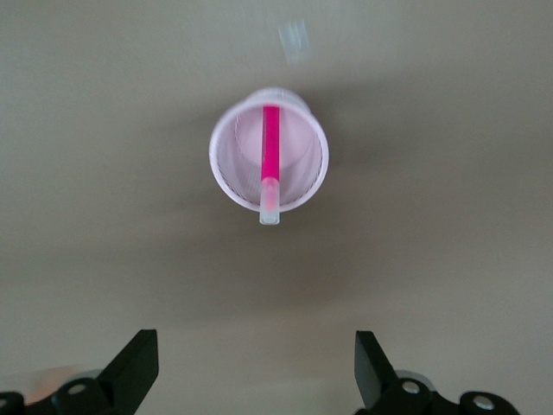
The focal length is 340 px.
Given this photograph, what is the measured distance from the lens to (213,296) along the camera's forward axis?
1.427 feet

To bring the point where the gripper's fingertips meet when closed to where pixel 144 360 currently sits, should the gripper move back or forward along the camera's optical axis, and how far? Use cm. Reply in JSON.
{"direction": "back", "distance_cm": 2.8}

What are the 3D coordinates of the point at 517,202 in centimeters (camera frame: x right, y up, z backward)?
(26.6, 1.0, -37.1)

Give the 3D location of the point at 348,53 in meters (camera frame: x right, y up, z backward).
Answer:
(0.064, 0.146, -0.309)

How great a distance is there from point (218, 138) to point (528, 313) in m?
0.459

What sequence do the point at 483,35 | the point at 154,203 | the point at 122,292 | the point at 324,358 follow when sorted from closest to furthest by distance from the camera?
the point at 483,35 → the point at 154,203 → the point at 122,292 → the point at 324,358

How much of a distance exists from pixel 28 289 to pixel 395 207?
18.71 inches

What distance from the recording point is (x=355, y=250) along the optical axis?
401 mm

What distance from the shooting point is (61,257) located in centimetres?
41.2

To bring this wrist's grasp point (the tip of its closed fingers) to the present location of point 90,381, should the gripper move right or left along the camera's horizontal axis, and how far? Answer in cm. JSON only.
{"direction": "left", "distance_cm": 5.1}

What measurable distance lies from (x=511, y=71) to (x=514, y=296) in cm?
28.1

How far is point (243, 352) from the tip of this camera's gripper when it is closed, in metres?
0.344

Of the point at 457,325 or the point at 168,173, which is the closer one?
the point at 168,173

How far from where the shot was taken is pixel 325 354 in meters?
0.477

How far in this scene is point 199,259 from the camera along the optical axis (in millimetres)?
410

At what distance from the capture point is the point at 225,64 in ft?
1.032

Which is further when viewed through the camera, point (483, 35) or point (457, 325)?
point (457, 325)

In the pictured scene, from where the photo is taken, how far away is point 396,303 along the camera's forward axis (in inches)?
17.11

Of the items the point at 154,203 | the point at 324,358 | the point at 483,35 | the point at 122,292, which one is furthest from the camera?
the point at 324,358

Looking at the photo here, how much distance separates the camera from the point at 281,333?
460mm

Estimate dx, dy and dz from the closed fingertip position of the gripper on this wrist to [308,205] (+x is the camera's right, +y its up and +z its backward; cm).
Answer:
(4.3, 6.9, -21.3)

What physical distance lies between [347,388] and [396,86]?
0.432m

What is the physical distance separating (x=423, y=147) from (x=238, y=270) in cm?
25.4

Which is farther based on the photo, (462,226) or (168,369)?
(168,369)

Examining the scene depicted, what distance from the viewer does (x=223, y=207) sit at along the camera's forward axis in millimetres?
379

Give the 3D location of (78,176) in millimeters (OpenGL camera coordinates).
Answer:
(-221, 38, -366)

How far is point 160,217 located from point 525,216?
1.372 ft
